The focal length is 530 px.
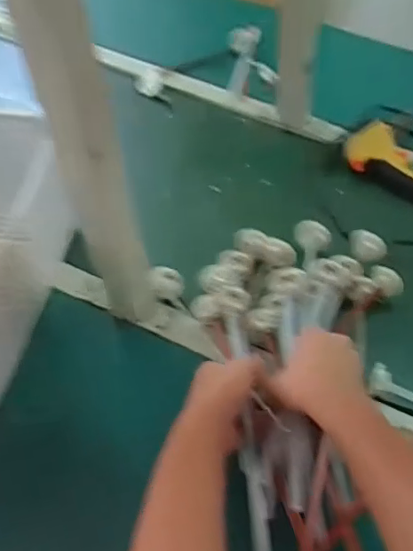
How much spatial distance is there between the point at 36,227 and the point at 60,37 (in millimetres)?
325

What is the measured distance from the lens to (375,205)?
81.2cm

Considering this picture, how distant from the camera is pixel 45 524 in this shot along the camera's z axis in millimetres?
591

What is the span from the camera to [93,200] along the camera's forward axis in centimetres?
53.2

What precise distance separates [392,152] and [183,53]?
0.416 meters

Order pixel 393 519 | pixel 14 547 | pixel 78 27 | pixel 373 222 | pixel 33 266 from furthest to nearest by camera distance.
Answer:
pixel 373 222
pixel 33 266
pixel 14 547
pixel 78 27
pixel 393 519

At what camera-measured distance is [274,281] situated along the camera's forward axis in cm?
62.7

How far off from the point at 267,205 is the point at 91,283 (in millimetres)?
315

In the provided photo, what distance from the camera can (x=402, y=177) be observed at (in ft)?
2.573

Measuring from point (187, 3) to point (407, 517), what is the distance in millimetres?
917

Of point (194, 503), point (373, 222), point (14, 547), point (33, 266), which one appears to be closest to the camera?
point (194, 503)

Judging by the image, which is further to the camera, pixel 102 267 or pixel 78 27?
pixel 102 267

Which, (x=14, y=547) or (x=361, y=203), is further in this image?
(x=361, y=203)

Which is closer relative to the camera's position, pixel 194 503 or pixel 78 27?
pixel 194 503

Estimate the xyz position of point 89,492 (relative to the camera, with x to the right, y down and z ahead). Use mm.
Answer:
(-140, 259, 614)

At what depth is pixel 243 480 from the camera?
0.450m

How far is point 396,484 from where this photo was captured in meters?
0.336

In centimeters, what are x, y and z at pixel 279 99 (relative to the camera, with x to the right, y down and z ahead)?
(12.5, -26.8, 92.5)

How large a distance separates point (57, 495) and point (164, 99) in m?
0.674

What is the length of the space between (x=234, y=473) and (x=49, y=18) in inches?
14.35

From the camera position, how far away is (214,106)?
96.5cm

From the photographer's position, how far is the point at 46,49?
1.429 feet

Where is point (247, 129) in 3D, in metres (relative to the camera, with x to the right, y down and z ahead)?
(0.075, -0.225, 0.942)
